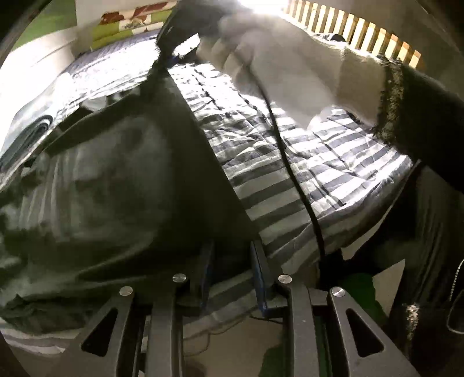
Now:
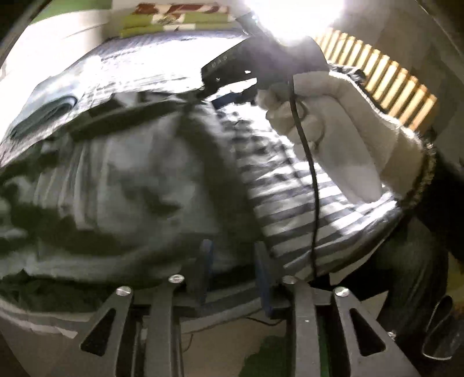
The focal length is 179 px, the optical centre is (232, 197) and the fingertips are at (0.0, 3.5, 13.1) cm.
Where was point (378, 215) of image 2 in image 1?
[383, 177]
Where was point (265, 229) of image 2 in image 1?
[252, 210]
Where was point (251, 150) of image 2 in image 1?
[227, 126]
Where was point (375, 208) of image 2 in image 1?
[379, 169]
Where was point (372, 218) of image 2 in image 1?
[377, 181]
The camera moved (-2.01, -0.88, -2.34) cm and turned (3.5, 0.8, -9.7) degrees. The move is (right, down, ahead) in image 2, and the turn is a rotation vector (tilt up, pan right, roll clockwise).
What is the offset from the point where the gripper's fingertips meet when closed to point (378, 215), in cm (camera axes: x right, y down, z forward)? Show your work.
Match in image 1: (383, 177)
Lens distortion: too large to triangulate
Estimated depth ≈ 19.4 cm
Right of the camera ≈ 21.1 cm
Down from the camera ≈ 2.6 cm
From the fingertips = (right, down, depth) − fingertips = (21.1, 2.6, 19.4) − (0.0, 3.5, 13.1) = (21.1, -0.9, 6.3) cm
Between the fingers? no
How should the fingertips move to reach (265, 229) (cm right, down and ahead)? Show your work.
Match in image 1: (252, 210)
Lens distortion: small
With the camera's turn undone = (252, 210) rotated by (-3.5, -0.8, 9.7) degrees = (246, 224)
Disparity in x = 246 − 265 = -19 px
Pixels from centre = 246 − 232 = 14 px
Depth = (focal length × move right − pixels from centre × move ahead) / disparity = (179 × (-2.01) − 14 × (-2.34)) / (-19) = (-359.79 − (-32.76)) / (-19) = -327.03 / (-19) = 17.2 cm
Right of the camera = (x − centre x) × depth / focal length = (265 − 232) × 17.2 / 179 = 3.2 cm
Down from the camera = (y − centre y) × depth / focal length = (229 − 197) × 17.2 / 179 = 3.1 cm
From the fingertips = (right, down, depth) − fingertips = (3.2, 3.1, 17.2) − (0.0, 3.5, 13.1) = (3.2, -0.4, 4.1) cm
Between the fingers? no
